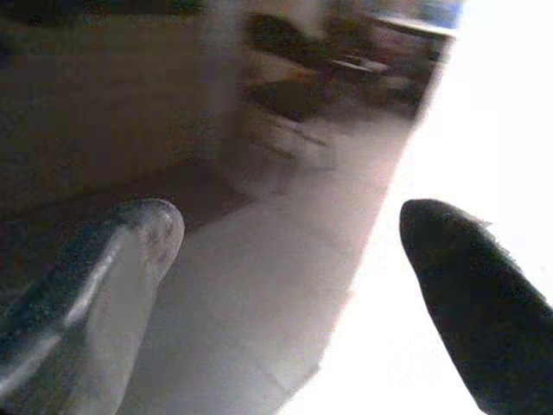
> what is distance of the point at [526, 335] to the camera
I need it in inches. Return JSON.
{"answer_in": 2.4}
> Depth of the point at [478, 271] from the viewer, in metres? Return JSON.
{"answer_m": 0.073}
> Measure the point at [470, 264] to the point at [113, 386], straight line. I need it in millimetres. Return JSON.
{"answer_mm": 77}
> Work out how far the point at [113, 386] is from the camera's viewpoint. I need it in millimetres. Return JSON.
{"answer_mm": 67}
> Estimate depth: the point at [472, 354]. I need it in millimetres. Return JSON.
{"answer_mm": 72}
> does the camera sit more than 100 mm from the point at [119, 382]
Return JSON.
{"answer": false}
